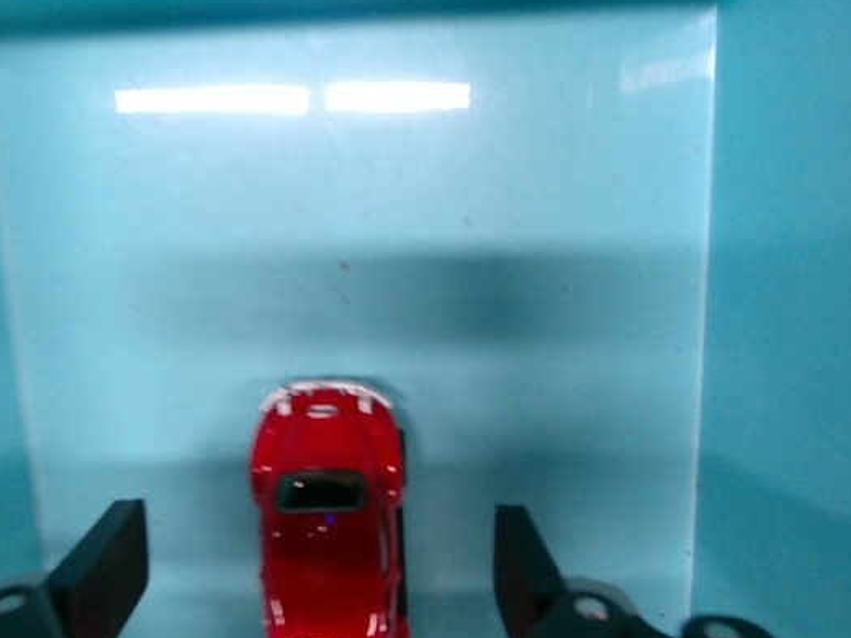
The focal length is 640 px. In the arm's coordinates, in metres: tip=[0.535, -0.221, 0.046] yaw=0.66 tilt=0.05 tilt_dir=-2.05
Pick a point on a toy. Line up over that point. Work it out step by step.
Toy: at (328, 470)
Where the gripper would land: (326, 518)
Offset right in the picture ≈ 0.000 m
Offset up in the picture ≈ 0.011 m
Picture right, in the arm's axes = (cos(yaw), sin(yaw)) = (cos(0.66), sin(0.66)) = (0.790, 0.613)
Picture up, in the arm's axes = (-sin(yaw), cos(yaw)) = (-0.613, 0.790)
Move = offset right × picture right + offset up × picture up = 0.000 × (0.790, 0.613) + 0.011 × (-0.613, 0.790) = (-0.007, 0.009) m
New position = tip + move = (0.535, -0.221) + (-0.007, 0.009) = (0.528, -0.212) m
Distance to move = √((-0.007)² + 0.009²) = 0.011 m
Lined up to begin with (within 0.02 m)? 0.011 < 0.02, so yes
